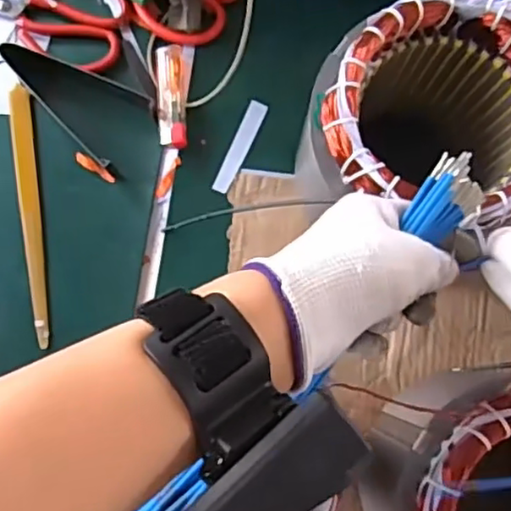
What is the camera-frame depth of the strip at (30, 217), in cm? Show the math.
Opposite edges: (17, 83), (44, 351)
Real size across the view ≈ 21.5 cm
Size in pixels = √((44 − 17)² + (351 − 83)²) = 269 px
Focal length ≈ 640 px
Distance = focal length × real size / size in pixels = 640 × 21.5 / 269 = 51.2 cm
